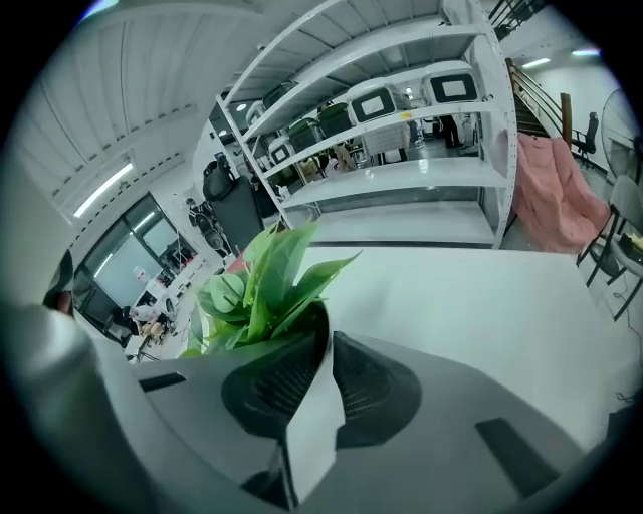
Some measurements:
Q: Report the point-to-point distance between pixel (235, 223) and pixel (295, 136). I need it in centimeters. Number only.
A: 94.9
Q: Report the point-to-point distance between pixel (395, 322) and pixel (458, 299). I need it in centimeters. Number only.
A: 9.5
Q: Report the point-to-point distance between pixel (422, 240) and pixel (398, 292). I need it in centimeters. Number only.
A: 110.3
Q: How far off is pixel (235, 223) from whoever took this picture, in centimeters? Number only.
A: 76.1
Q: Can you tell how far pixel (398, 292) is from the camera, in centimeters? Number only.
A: 21.5
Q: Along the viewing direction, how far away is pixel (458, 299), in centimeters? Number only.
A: 16.3
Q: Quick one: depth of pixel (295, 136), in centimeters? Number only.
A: 107.8
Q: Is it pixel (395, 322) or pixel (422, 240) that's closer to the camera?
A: pixel (395, 322)
